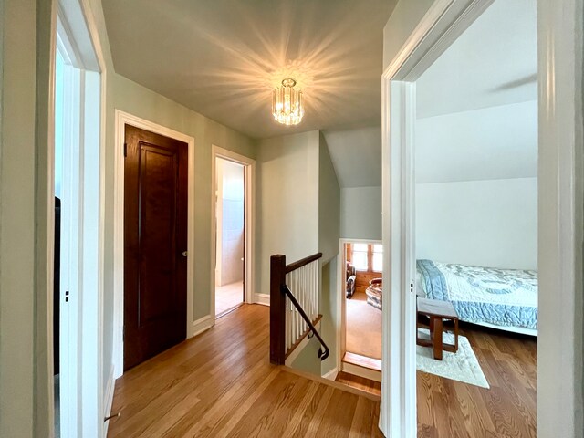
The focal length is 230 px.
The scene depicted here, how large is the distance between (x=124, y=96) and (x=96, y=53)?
917 mm

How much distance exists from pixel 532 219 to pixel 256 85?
469cm

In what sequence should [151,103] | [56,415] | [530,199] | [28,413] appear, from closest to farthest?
[28,413] < [56,415] < [151,103] < [530,199]

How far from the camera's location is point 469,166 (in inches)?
147

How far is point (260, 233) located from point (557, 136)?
3306mm

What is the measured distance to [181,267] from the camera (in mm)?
2430

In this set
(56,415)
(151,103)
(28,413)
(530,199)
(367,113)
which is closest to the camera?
(28,413)

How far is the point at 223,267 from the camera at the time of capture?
4922 millimetres

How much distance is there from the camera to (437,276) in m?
3.15

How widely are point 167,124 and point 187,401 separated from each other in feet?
7.81

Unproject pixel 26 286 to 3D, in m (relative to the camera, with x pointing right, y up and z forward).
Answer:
(-0.58, -0.15, 0.50)

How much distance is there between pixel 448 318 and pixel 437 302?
0.42 m

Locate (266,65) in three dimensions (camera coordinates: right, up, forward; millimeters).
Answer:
(-194, 1190, 1788)

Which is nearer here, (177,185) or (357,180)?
(177,185)

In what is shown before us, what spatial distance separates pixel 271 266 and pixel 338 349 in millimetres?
3065

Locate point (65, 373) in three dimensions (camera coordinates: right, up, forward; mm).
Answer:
(-1138, -776, 1159)

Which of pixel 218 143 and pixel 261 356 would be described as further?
pixel 218 143

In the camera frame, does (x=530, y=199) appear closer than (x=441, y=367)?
No

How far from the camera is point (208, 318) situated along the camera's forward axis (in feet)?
9.09

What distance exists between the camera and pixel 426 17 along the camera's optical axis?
1006 millimetres

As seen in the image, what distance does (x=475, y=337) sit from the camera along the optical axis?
9.07ft

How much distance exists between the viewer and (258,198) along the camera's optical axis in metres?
3.62

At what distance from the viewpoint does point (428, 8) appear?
39.9 inches
